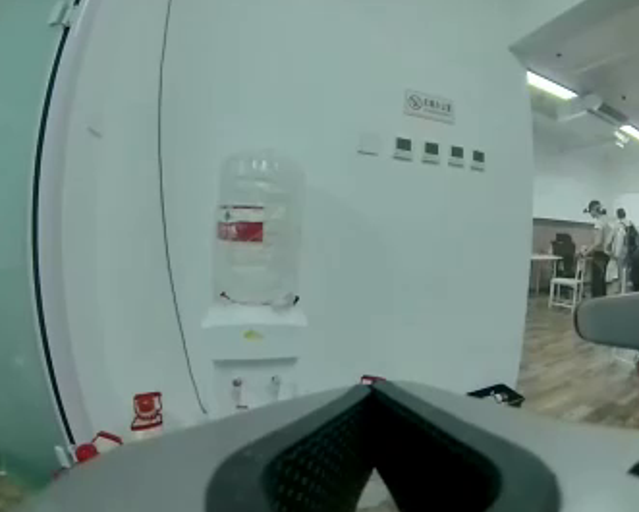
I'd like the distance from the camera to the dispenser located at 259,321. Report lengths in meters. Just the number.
0.813
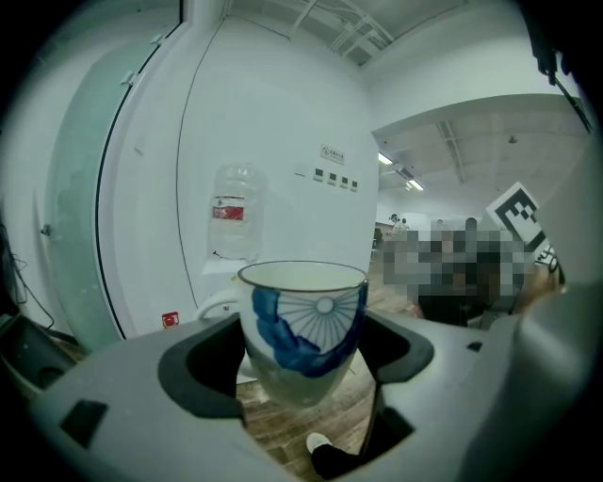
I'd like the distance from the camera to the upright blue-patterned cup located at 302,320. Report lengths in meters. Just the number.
0.065
